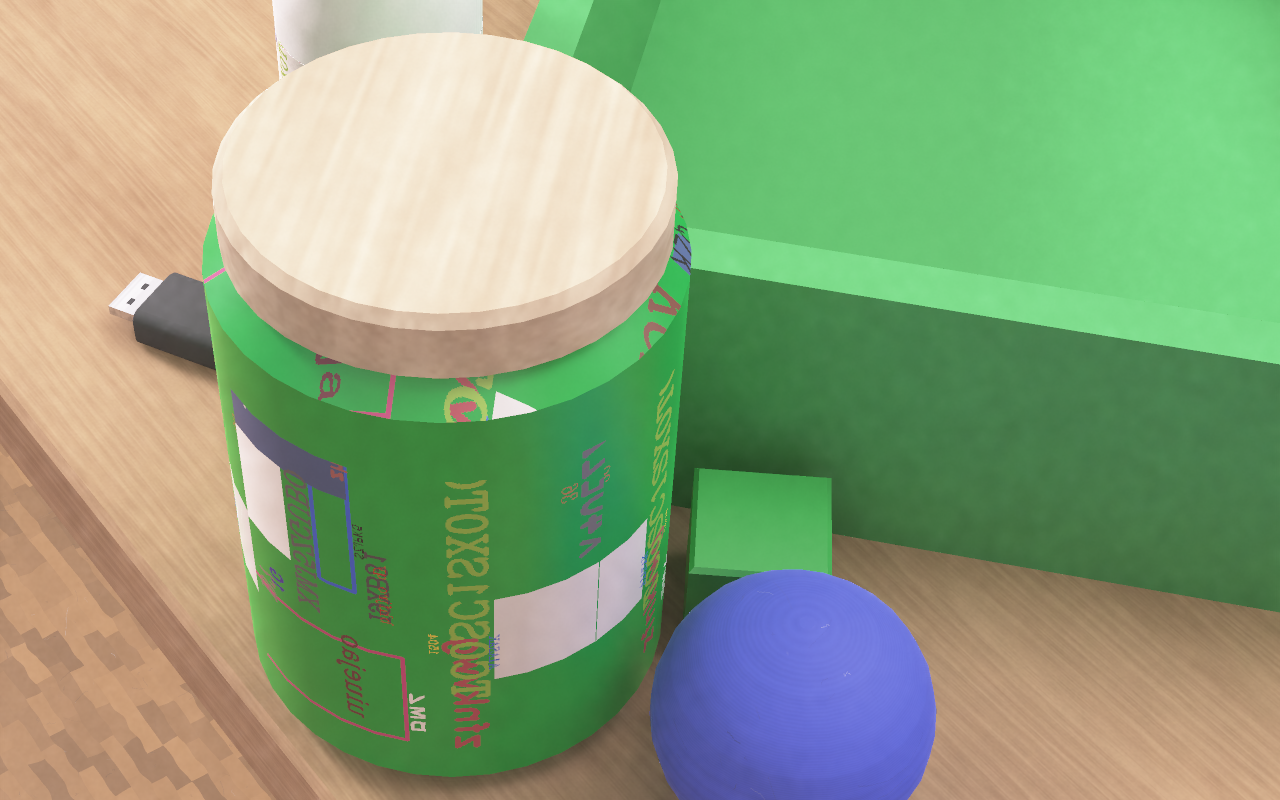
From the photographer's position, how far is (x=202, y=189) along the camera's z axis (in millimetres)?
555

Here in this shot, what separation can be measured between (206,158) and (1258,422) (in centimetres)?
29.3

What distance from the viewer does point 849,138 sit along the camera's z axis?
0.578 meters

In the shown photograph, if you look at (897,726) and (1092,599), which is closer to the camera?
(897,726)

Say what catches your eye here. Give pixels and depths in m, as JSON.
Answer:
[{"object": "jar", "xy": [450, 393], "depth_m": 0.344}]

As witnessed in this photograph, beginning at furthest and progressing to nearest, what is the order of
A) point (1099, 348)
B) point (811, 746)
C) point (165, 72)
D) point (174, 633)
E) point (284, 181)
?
point (165, 72), point (174, 633), point (1099, 348), point (811, 746), point (284, 181)

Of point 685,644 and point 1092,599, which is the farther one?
point 1092,599

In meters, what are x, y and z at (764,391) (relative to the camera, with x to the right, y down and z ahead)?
(0.027, -0.002, 0.450)

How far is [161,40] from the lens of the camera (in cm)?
60.1

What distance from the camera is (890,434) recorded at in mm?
451

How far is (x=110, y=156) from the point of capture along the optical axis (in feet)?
1.846

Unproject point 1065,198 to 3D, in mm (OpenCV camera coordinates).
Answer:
(117, -56, 564)

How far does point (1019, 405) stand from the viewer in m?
0.438

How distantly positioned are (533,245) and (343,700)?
11.4 cm

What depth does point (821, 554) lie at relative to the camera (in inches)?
17.06

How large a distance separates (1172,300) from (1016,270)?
0.041m

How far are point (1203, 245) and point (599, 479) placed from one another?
0.249m

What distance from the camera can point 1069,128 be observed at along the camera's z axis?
58.6cm
